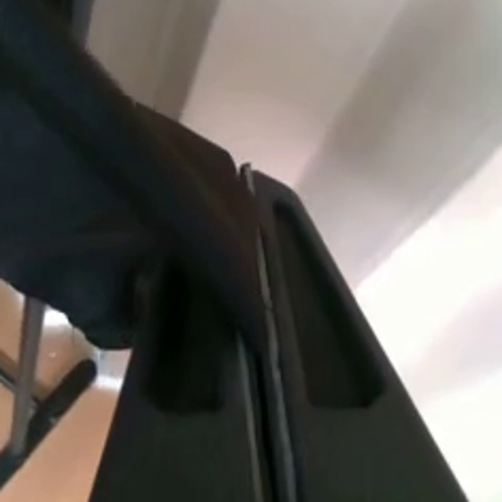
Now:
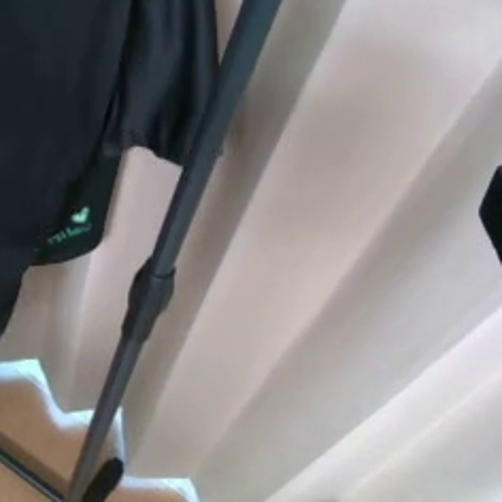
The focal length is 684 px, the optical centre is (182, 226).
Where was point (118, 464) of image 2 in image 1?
[91, 365]
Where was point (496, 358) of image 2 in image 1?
[468, 244]
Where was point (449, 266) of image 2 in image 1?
[416, 134]
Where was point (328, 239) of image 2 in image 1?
[288, 108]
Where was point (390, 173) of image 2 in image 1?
[354, 23]
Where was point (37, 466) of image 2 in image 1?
[7, 363]
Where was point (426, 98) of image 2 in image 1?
out of view
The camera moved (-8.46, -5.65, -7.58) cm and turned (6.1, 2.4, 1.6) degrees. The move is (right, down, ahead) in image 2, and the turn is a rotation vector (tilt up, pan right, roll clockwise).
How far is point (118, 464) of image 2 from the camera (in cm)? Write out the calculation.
In image 1: (91, 365)
Lens distortion: small
With the camera's turn undone = (91, 365) rotated by (-6.1, -2.4, -1.6) degrees = (64, 447)
Parallax in x = 64 - 118 = -54 px
Pixels from centre = 64 - 182 = -118 px
Depth = (focal length × move right - pixels from centre × move ahead) / parallax = (684 × (-8.46) - (-118) × (-7.58)) / (-54) = (-5786.64 - 894.44) / (-54) = -6681.08 / (-54) = 123.7 cm
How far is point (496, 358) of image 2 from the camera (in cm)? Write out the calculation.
In image 1: (468, 244)
Lens distortion: small
With the camera's turn undone = (468, 244) rotated by (-6.1, -2.4, -1.6) degrees = (438, 309)
Parallax in x = 438 - 496 = -58 px
Pixels from centre = 438 - 182 = 256 px
Depth = (focal length × move right - pixels from centre × move ahead) / parallax = (684 × (-8.46) - 256 × (-7.58)) / (-58) = (-5786.64 - (-1940.48)) / (-58) = -3846.16 / (-58) = 66.3 cm
